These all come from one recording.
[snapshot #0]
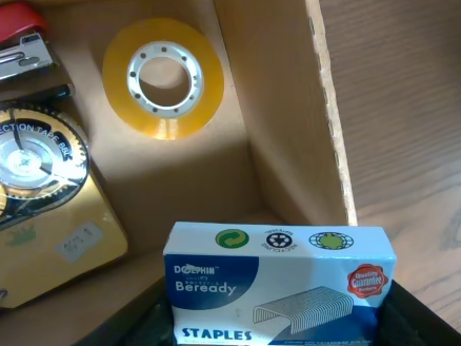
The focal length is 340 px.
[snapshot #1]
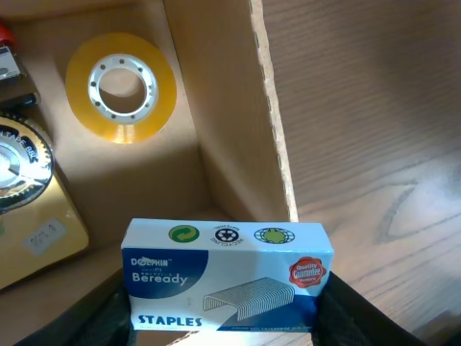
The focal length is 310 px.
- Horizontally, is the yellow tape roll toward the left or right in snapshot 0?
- left
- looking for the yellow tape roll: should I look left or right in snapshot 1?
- left
